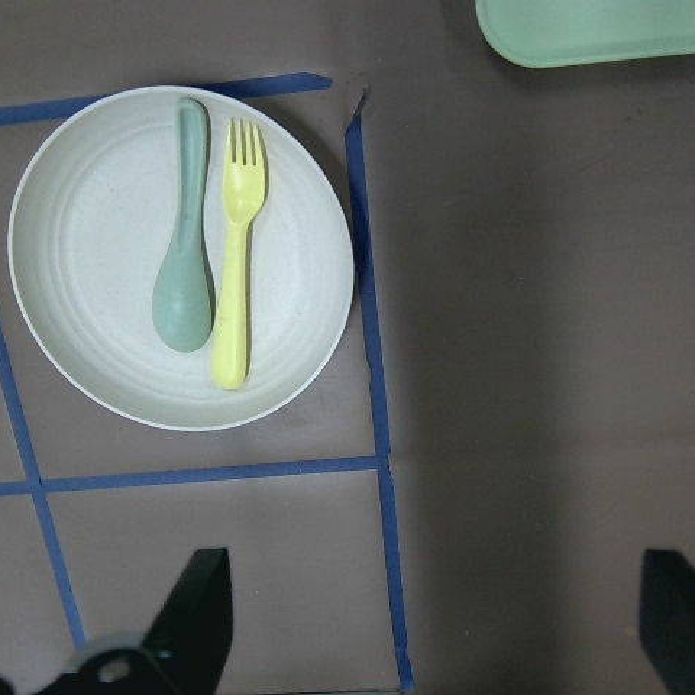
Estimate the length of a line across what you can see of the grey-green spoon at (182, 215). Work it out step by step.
Real span ≈ 14.9 cm
Edge pixels: (182, 99), (182, 351)
Span in pixels = 351 - 99 = 252 px
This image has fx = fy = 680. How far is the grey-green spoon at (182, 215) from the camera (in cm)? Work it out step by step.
Distance from the camera = focal length * real span / span in pixels = 680 * 14.9 / 252 = 40.2 cm
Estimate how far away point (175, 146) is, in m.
0.387
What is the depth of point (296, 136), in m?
0.387
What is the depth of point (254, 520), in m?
0.474
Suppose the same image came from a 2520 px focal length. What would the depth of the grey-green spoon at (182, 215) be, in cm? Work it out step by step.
Distance from the camera = focal length * real span / span in pixels = 2520 * 14.9 / 252 = 149.0 cm
